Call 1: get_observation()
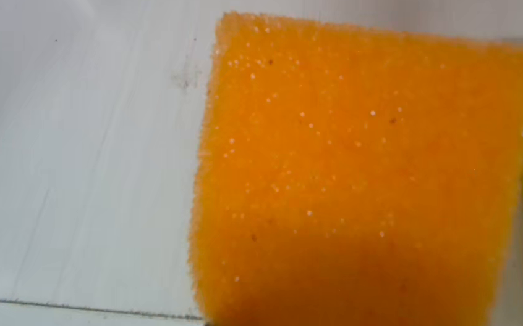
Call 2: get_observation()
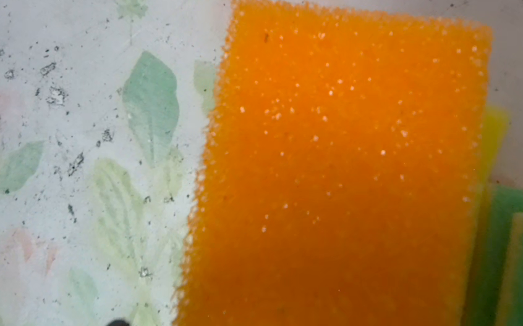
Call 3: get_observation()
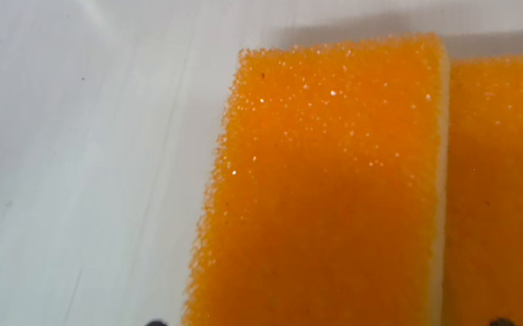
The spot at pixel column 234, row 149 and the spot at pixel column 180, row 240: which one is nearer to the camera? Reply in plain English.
The spot at pixel column 234, row 149 is closer to the camera.

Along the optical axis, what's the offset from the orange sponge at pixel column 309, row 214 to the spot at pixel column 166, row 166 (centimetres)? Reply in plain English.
Looks like 4.5 cm.

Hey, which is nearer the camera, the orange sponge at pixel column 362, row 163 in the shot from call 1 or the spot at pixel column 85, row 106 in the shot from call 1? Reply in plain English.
It looks like the orange sponge at pixel column 362, row 163 in the shot from call 1 is nearer.

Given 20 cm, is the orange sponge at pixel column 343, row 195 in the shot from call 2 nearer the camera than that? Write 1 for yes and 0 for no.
1

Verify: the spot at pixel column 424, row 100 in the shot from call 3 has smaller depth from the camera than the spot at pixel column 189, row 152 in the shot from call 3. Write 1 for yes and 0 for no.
1

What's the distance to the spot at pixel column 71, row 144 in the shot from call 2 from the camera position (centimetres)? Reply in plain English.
The depth is 23.3 cm.

